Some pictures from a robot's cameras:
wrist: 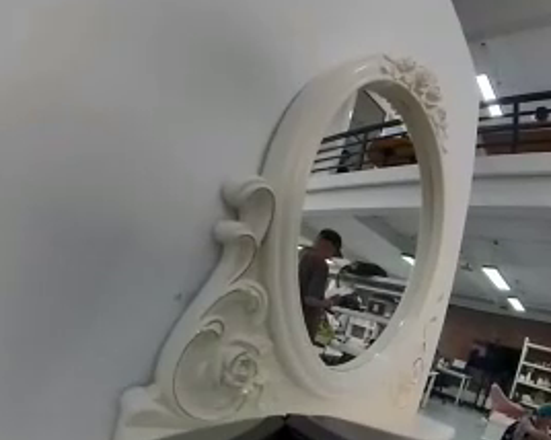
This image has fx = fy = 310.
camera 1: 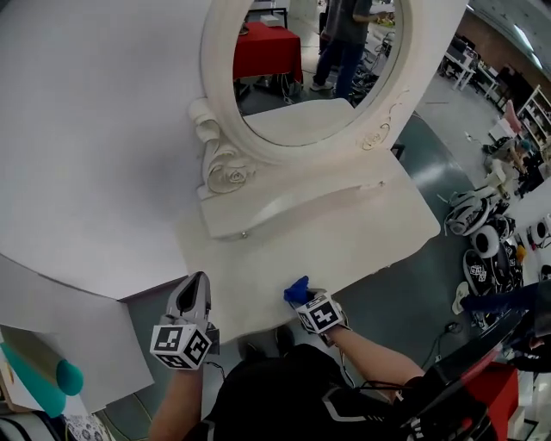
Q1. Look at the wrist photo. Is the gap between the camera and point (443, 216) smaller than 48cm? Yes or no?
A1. No.

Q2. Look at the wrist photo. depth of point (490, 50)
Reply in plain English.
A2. About 386.4cm.

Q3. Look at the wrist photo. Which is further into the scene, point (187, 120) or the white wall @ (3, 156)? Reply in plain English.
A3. The farther one is point (187, 120).

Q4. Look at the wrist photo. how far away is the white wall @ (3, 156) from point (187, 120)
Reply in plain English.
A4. It comes to 20.9cm.

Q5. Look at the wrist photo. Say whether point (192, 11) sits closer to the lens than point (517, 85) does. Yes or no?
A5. Yes.

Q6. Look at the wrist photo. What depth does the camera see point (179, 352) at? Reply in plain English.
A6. Close to 32.4cm.

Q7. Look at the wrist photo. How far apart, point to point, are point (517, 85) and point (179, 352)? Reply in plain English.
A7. The distance is about 574.2cm.

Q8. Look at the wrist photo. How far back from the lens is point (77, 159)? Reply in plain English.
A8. It's roughly 30.0cm from the lens.

